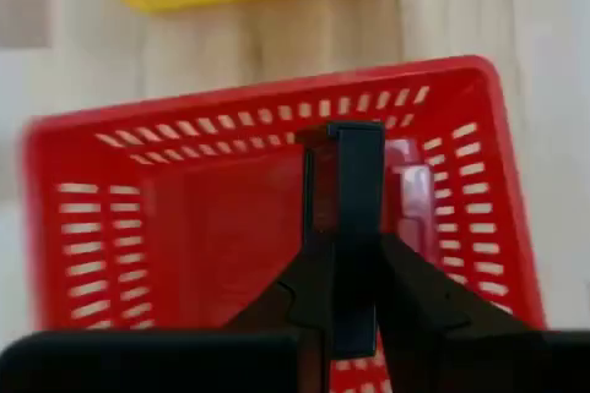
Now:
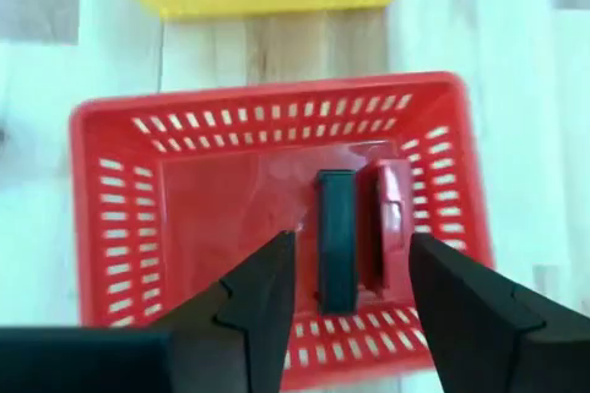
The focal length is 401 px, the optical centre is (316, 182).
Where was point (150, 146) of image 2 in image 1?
[129, 160]
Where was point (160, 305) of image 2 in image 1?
hidden
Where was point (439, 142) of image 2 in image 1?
[467, 143]
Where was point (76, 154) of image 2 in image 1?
[29, 181]
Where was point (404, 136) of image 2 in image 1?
[424, 135]
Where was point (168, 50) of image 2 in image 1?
[151, 48]
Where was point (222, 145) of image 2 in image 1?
[214, 154]
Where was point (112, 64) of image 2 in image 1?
[90, 67]
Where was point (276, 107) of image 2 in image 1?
[267, 110]
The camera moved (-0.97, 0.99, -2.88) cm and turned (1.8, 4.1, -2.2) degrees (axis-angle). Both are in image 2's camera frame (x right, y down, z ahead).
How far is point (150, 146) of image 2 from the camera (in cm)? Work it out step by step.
Same point in image 1: (129, 160)
Lens distortion: small
With the camera's turn undone = (129, 160) rotated by (-1.8, -4.1, 2.2) degrees = (94, 164)
Parallax in x = 94 − 150 = -56 px
Pixels from centre = 94 − 316 = -222 px
Depth = (focal length × move right − pixels from centre × move ahead) ÷ parallax = (401 × (-0.97) − (-222) × (-2.88)) ÷ (-56) = (-388.97 − 639.36) ÷ (-56) = -1028.33 ÷ (-56) = 18.4 cm
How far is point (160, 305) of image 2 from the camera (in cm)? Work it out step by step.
Same point in image 1: hidden, so can't triangulate
Depth by eye ≈ 18.6 cm
